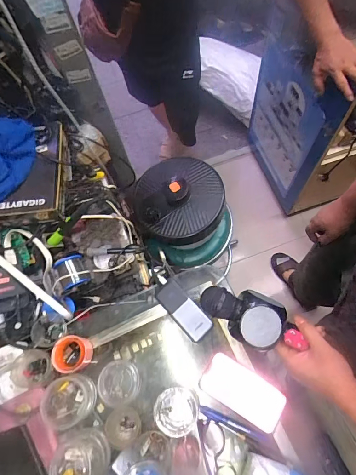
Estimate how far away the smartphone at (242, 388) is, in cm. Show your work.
Opposite edges: (206, 368), (280, 418)
Actual span across the view ≈ 17.1 cm
Span in pixels = √((280 - 206)² + (418 - 368)²) = 89 px
Focal length ≈ 320 px
Distance = focal length × actual span / span in pixels = 320 × 17.1 / 89 = 61.5 cm
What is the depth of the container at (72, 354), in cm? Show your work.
Opposite edges: (50, 354), (93, 354)
Actual span across the view ≈ 8.4 cm
Span in pixels = 93 - 50 = 43 px
Distance = focal length × actual span / span in pixels = 320 × 8.4 / 43 = 62.5 cm
